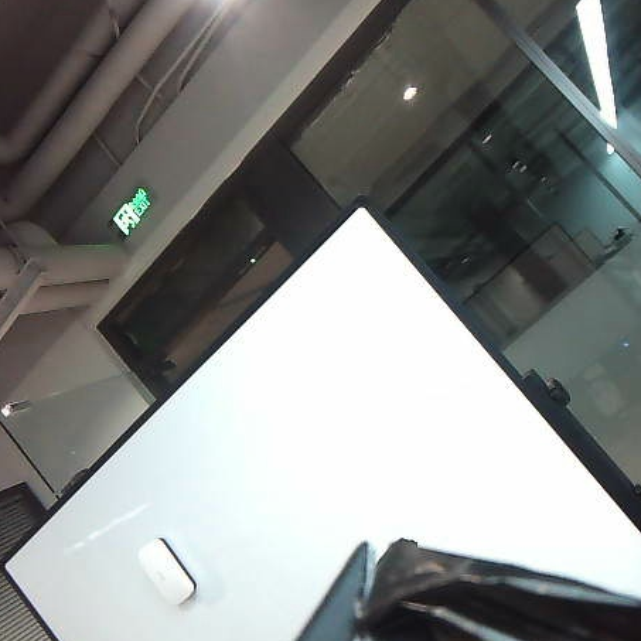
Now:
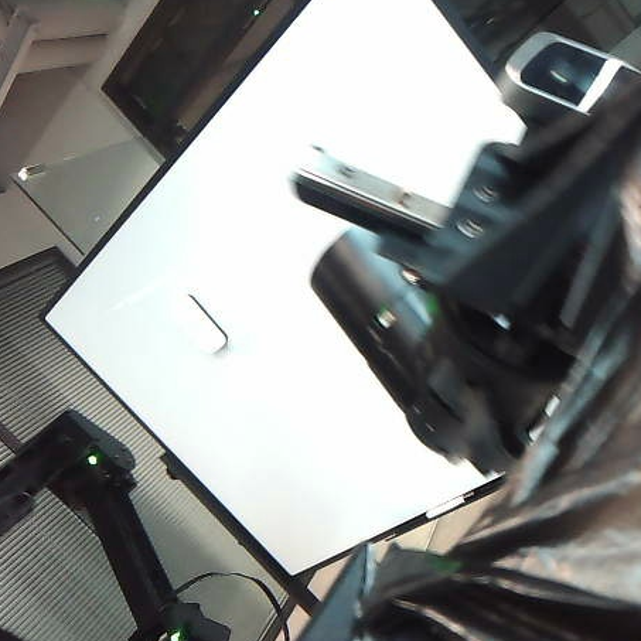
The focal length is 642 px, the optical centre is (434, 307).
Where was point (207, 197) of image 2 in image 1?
[191, 436]
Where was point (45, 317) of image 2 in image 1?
[5, 565]
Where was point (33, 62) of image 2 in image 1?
[36, 305]
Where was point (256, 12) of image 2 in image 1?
[253, 260]
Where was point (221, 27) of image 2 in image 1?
[218, 272]
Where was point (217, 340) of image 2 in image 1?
[184, 589]
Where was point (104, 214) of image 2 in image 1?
[81, 449]
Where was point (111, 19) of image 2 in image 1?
[115, 266]
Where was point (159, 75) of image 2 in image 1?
[155, 314]
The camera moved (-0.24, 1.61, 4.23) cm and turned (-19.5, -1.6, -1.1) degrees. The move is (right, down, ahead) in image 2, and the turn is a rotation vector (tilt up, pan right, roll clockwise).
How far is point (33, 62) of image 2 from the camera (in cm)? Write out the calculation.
Match in image 1: (36, 305)
Lens distortion: small
With the camera's turn undone = (36, 305) rotated by (19.5, 1.6, 1.1) degrees = (39, 71)
Parallax in y = 71 − 62 = 9 px, too small to triangulate
Depth ≈ 248.5 cm
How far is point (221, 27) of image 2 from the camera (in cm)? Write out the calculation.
Match in image 1: (218, 272)
Lens distortion: small
With the camera's turn undone = (218, 272) rotated by (19.5, 1.6, 1.1) degrees = (224, 36)
Parallax in y = 36 − 27 = 9 px, too small to triangulate
Depth ≈ 293.3 cm
